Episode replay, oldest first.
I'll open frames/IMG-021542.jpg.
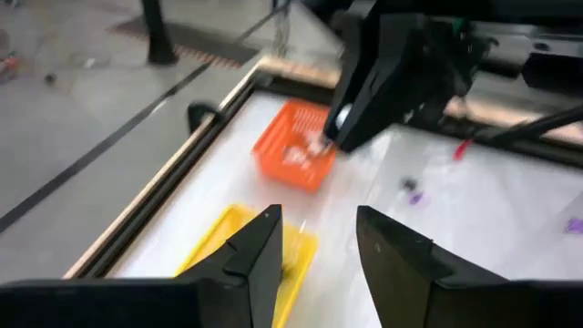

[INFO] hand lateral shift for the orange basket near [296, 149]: left by 0.7 centimetres
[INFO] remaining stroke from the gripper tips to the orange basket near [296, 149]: 37.5 centimetres
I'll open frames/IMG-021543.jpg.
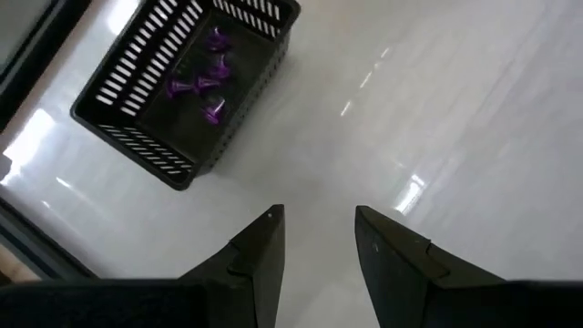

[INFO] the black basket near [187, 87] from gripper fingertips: 20.6 centimetres
